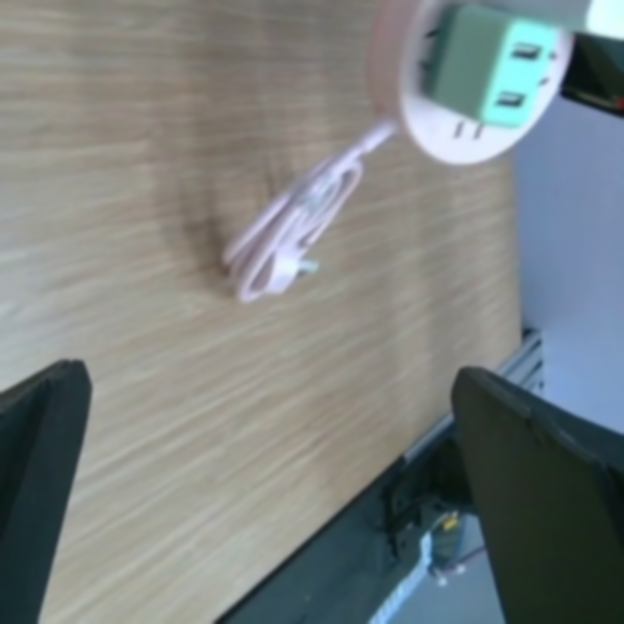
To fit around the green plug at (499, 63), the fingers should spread 4.8 centimeters.
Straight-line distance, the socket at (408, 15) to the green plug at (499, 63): 4.7 centimeters.
